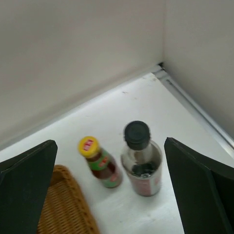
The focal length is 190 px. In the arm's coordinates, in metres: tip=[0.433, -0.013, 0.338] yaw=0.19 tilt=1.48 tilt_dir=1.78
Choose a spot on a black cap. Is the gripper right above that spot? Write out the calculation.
Black cap: at (137, 134)
Where the gripper would land: (144, 210)
Error right in the image ≈ 0.016 m, ignoring height (the point only appears left of the landing spot because of the viewpoint)
Error up in the image ≈ 0.042 m
Image right, in the arm's axes = (cos(yaw), sin(yaw)) = (cos(0.19), sin(0.19)) = (0.982, 0.189)
Image up, in the arm's axes = (-sin(yaw), cos(yaw)) = (-0.189, 0.982)
Move = error right * image right + error up * image up = 0.016 * (0.982, 0.189) + 0.042 * (-0.189, 0.982) = (0.008, 0.044) m
New position = tip + move = (0.433, -0.013) + (0.008, 0.044) = (0.441, 0.031) m
Length of the move = sqrt(0.008^2 + 0.044^2) = 0.045 m
Lined up (within 0.02 m)? 0.045 >= 0.02, so no
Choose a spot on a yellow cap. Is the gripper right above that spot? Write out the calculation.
Yellow cap: at (89, 146)
Where the gripper would land: (144, 210)
Error right in the image ≈ -0.062 m
Error up in the image ≈ 0.062 m
Image right, in the arm's axes = (cos(yaw), sin(yaw)) = (cos(0.19), sin(0.19)) = (0.982, 0.189)
Image up, in the arm's axes = (-sin(yaw), cos(yaw)) = (-0.189, 0.982)
Move = error right * image right + error up * image up = -0.062 * (0.982, 0.189) + 0.062 * (-0.189, 0.982) = (-0.073, 0.049) m
New position = tip + move = (0.433, -0.013) + (-0.073, 0.049) = (0.360, 0.036) m
Length of the move = sqrt((-0.073)^2 + 0.049^2) = 0.088 m
Lined up (within 0.02 m)? 0.088 >= 0.02, so no
